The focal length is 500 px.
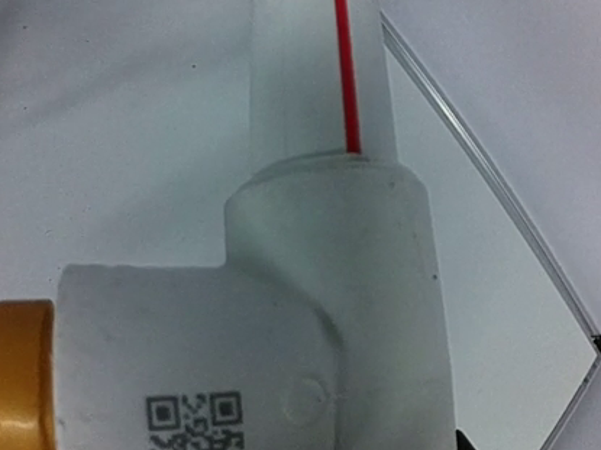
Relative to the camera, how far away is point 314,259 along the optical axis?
0.067 metres

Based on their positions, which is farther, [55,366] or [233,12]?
[233,12]

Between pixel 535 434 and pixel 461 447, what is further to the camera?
pixel 535 434

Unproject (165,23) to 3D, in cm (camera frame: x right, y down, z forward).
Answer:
(-14.9, -21.6, 50.0)

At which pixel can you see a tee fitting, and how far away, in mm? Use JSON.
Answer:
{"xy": [277, 346], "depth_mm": 58}

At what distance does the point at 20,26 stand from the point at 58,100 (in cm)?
10.1

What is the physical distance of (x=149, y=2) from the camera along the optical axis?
0.499 m

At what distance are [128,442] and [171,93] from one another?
477mm

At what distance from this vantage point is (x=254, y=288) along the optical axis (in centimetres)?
6.3

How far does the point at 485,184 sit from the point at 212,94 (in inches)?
14.37

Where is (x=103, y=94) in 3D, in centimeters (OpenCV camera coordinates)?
(-19.7, -12.7, 45.9)

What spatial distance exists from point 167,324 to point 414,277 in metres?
0.035

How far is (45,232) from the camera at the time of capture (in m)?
0.412

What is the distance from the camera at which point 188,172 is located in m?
0.475

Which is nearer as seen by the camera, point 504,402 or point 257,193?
point 257,193

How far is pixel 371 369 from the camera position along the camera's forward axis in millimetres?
64

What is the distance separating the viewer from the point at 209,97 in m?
0.500

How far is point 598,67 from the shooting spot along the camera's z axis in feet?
1.486
